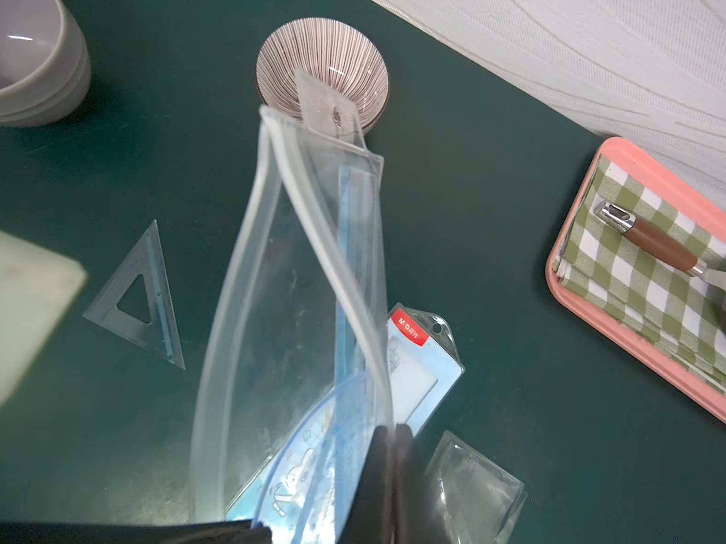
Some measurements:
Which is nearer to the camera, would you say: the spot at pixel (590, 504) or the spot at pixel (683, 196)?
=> The spot at pixel (590, 504).
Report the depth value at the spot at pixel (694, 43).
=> About 27.8 cm.
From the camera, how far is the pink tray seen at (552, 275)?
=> About 30.9 cm.
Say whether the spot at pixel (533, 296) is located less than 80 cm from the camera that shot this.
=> Yes.
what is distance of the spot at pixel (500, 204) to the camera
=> About 33.6 cm.
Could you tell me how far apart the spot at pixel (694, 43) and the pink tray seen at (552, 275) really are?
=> About 25.4 cm.
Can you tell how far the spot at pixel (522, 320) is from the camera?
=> About 31.1 cm.
